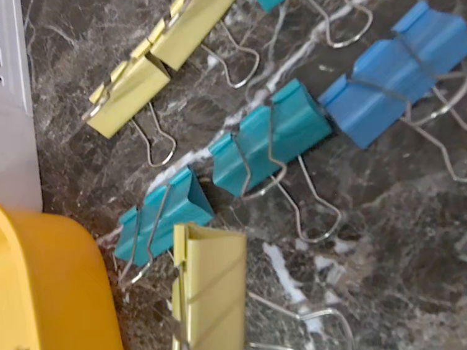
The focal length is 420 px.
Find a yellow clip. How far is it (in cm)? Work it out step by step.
Pixel: (206, 0)
Endpoints: (174, 1), (211, 29)
Size in the image = √((211 − 174)² + (29 − 1)²) = 46 px
Physical size ≈ 2.3 cm
Depth = focal length × physical size ÷ size in the image = 420 × 2.3 ÷ 46 = 21.0 cm
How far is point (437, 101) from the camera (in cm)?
15.9
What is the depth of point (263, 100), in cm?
19.8
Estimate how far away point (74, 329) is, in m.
0.19
